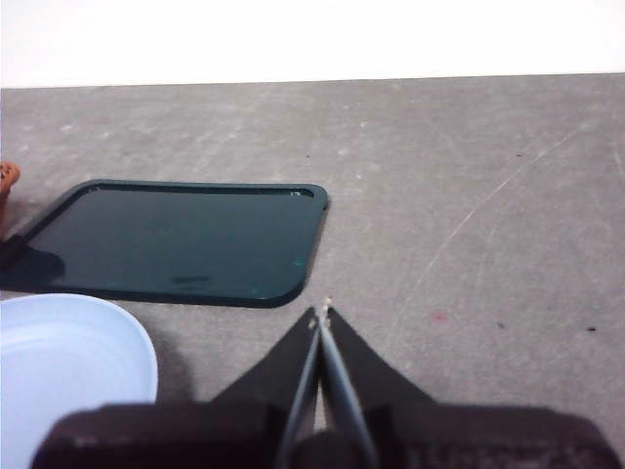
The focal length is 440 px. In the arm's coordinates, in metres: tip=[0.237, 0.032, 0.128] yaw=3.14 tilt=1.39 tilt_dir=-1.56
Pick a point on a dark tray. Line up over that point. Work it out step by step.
Dark tray: at (176, 240)
Where the gripper would land: below the picture
Offset right in the picture ≈ -0.124 m
Offset up in the picture ≈ 0.220 m
Picture right, in the arm's axes = (cos(yaw), sin(yaw)) = (cos(3.14), sin(3.14)) = (-1.000, 0.002)
Picture up, in the arm's axes = (-sin(yaw), cos(yaw)) = (-0.002, -1.000)
Move = offset right × picture right + offset up × picture up = -0.124 × (-1.000, 0.002) + 0.220 × (-0.002, -1.000) = (0.124, -0.220) m
Goal = tip + move = (0.237, 0.032) + (0.124, -0.220) = (0.361, -0.188) m
Distance to move = √(0.124² + (-0.220)²) = 0.253 m
Lined up before the move (within 0.02 m)? 0.253 ≥ 0.02, so no
